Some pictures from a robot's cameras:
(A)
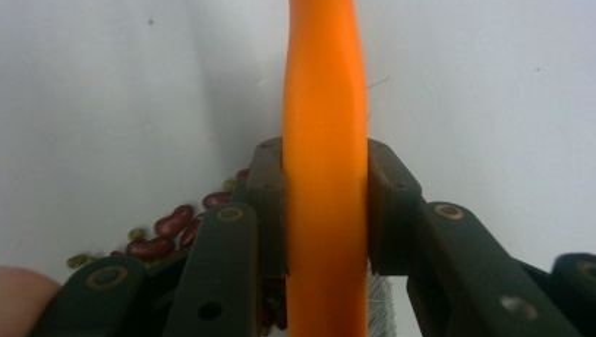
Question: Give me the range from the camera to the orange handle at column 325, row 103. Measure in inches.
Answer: 2.9

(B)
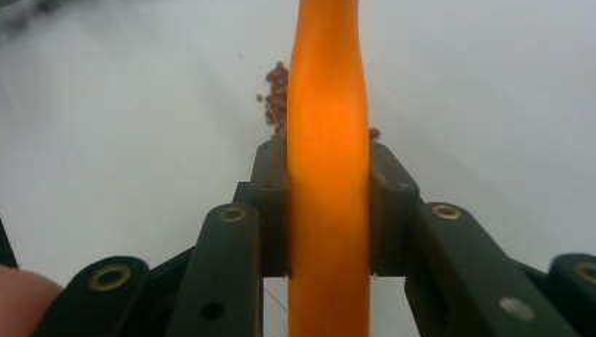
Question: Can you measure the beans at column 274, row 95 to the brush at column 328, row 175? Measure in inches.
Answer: 6.5

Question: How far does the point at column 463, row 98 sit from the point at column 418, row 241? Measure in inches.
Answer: 6.7

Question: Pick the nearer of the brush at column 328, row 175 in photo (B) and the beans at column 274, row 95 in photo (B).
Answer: brush

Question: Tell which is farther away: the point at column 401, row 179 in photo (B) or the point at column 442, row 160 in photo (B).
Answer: point at column 442, row 160 in photo (B)

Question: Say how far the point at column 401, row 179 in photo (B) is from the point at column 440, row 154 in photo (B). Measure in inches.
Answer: 5.3

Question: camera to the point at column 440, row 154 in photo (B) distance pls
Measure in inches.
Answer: 7.7

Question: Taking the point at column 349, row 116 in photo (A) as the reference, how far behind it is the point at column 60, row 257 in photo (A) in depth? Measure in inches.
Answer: 1.5

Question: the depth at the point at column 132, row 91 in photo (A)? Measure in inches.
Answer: 4.7

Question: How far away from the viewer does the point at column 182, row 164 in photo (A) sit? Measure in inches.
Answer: 4.9

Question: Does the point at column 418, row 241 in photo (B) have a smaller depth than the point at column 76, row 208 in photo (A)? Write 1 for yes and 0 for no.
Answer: 1

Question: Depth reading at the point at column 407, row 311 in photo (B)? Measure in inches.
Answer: 6.6

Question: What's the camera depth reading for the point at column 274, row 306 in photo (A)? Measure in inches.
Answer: 4.8

